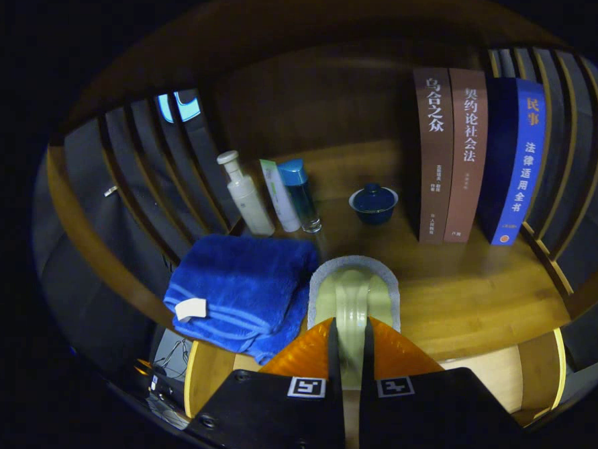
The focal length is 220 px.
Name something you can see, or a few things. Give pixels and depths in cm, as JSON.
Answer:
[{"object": "lidded blue cup", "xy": [374, 203], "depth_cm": 30.8}, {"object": "folded blue towel", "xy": [244, 290], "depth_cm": 23.0}, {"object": "wooden bench", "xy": [476, 298], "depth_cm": 17.4}]

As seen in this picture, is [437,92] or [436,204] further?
[436,204]

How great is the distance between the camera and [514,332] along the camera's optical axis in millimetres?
115

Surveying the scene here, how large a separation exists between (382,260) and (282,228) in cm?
20.0

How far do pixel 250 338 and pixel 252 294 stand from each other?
0.186 feet

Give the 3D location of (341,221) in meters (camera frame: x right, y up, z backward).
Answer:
(0.074, 0.006, -0.375)

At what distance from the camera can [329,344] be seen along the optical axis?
0.317 ft

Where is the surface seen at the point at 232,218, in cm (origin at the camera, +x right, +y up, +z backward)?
(-14.1, 1.6, -44.9)

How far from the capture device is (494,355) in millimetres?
163

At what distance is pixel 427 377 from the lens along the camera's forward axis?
0.049 m

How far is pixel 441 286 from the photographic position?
20.8 cm

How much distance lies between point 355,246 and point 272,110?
12.30 inches

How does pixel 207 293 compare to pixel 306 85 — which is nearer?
pixel 207 293

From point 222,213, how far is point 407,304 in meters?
0.365

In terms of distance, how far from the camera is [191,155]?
0.336 m

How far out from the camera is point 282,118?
0.361 meters

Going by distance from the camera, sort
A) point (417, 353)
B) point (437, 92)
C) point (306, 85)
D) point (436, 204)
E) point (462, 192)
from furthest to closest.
point (306, 85)
point (436, 204)
point (462, 192)
point (437, 92)
point (417, 353)

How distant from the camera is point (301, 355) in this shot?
87 mm
